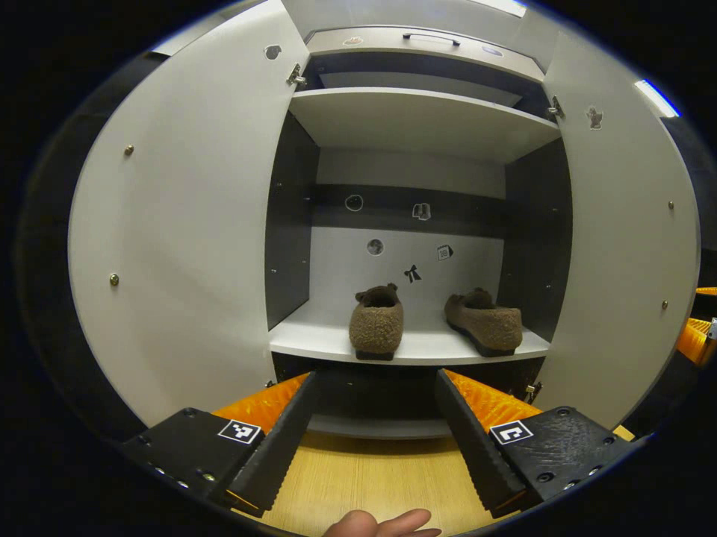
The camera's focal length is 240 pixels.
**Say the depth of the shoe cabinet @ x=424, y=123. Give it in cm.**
38.2 cm

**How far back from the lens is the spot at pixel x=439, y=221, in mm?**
546 mm

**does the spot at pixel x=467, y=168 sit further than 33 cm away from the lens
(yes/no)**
yes

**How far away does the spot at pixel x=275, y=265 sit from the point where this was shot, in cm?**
39.8 cm

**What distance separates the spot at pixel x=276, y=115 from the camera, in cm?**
28.2 cm

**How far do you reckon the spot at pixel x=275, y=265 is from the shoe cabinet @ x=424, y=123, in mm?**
421 mm

